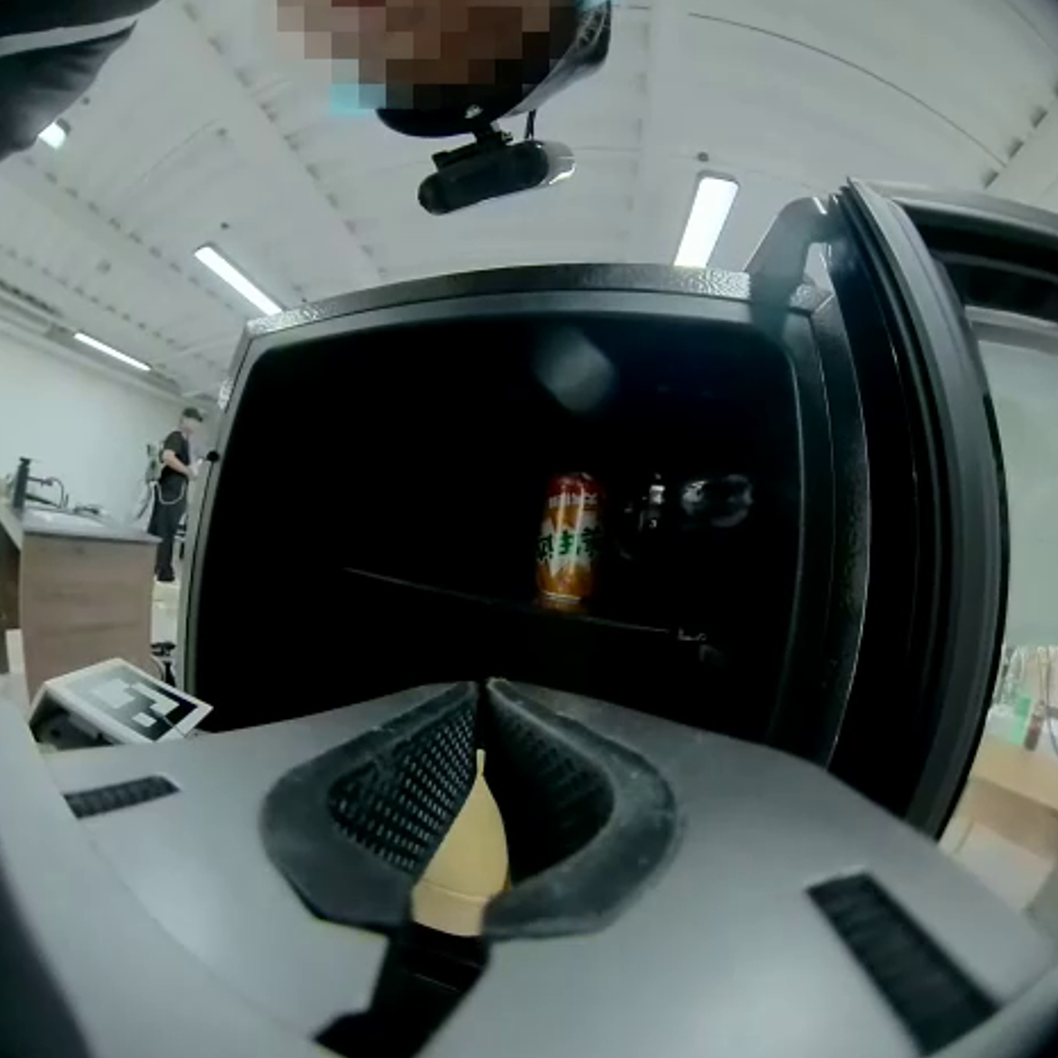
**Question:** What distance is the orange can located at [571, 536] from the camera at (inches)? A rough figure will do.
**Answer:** 11in

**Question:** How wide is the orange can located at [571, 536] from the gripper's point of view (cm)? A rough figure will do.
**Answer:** 5cm

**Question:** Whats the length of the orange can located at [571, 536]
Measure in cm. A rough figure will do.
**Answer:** 12cm

